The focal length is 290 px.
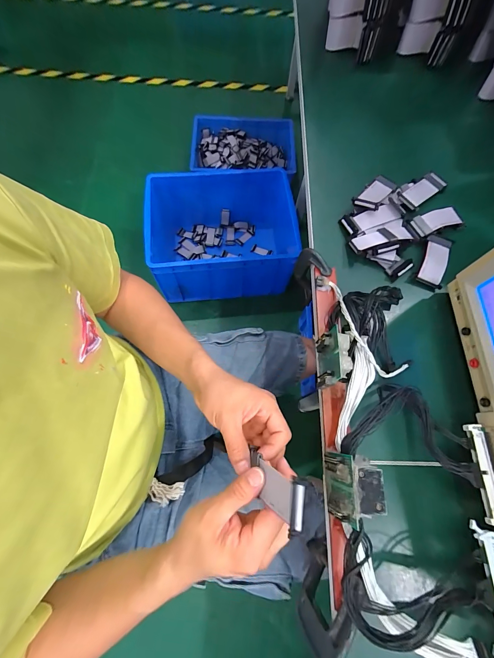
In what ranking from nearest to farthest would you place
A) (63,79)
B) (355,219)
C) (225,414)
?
(225,414)
(355,219)
(63,79)

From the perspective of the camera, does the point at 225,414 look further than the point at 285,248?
No

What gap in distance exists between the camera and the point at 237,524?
0.26m

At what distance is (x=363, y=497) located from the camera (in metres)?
0.27

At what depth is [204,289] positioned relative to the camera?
45.74 inches

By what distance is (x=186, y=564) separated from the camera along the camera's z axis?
257 mm

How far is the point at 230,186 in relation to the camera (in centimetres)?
129.7

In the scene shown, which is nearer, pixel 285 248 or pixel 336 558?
pixel 336 558

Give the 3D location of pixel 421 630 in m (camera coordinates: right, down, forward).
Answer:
(0.154, 0.266, 0.256)

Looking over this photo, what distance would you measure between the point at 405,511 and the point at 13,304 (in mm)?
449

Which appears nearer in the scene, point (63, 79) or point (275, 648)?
point (275, 648)

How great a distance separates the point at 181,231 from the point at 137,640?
1.51 m

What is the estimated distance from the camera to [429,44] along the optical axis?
620 mm

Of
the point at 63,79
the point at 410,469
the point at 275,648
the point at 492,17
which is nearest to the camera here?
the point at 410,469

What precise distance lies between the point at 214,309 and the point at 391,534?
3.308 feet

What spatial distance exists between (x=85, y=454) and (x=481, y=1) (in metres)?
0.94

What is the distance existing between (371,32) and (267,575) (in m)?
1.01

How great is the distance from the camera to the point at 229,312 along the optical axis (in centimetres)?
123.0

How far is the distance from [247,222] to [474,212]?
1014 mm

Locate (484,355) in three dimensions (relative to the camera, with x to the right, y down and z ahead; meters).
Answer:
(0.298, 0.032, 0.365)

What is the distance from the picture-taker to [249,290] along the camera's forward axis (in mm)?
1191

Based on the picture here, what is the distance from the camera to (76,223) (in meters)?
0.36

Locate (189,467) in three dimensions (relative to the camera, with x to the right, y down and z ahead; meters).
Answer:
(-0.093, 0.225, 0.468)
